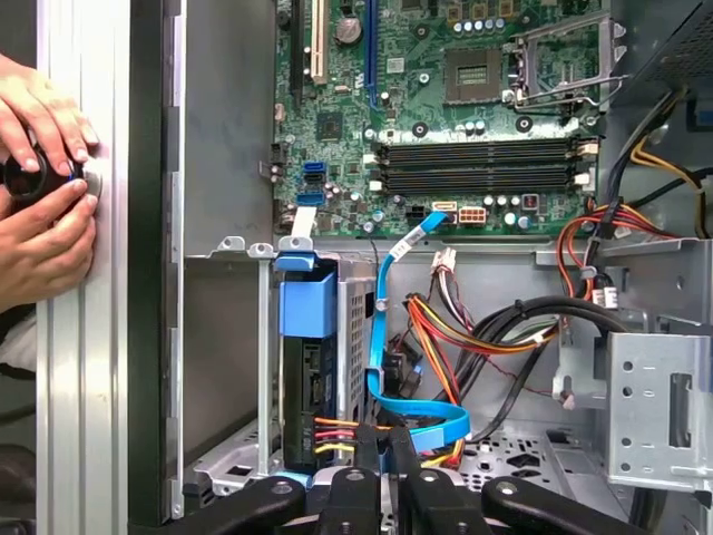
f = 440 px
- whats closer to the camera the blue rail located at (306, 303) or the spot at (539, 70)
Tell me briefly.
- Should be the blue rail located at (306, 303).
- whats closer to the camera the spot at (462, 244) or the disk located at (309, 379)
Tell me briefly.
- Should be the disk located at (309, 379).
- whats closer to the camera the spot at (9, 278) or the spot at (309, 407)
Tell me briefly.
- Should be the spot at (309, 407).
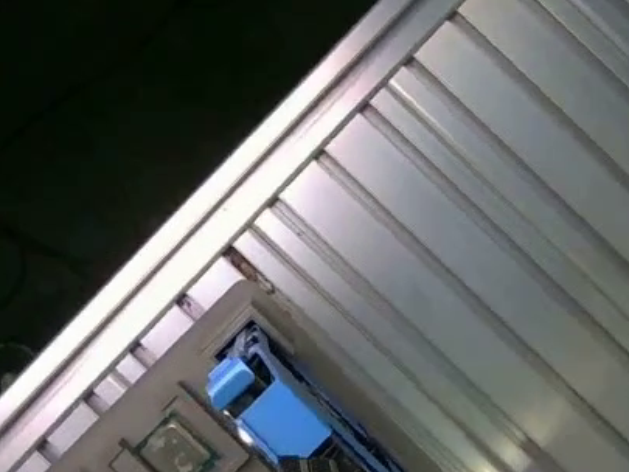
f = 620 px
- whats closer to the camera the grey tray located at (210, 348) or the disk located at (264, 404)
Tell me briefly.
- Should be the disk.
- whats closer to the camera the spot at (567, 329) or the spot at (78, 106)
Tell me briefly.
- Should be the spot at (567, 329).
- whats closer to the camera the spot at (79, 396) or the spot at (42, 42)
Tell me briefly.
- Should be the spot at (79, 396).
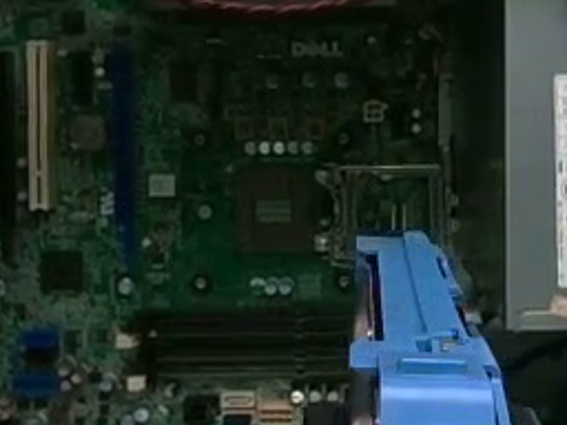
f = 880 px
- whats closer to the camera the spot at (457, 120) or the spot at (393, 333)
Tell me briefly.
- Should be the spot at (393, 333).
